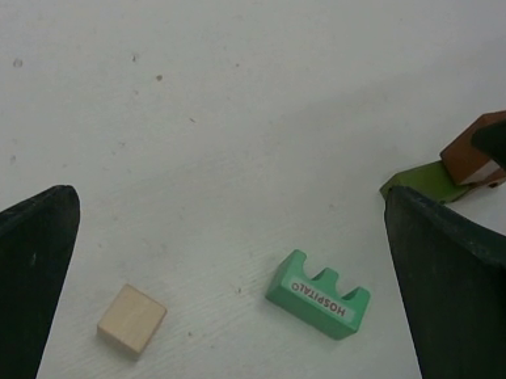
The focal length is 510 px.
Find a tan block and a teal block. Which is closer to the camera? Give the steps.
Tan block: pixel (131, 320), depth ≈ 29.3 cm
Teal block: pixel (312, 298), depth ≈ 33.0 cm
Compare the depths: 29.3 < 33.0
Answer: tan block
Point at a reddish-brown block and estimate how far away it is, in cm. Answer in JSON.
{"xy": [466, 163], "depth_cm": 38.9}
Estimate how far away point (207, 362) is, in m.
0.32
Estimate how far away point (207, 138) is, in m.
0.41
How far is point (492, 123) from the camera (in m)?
0.36
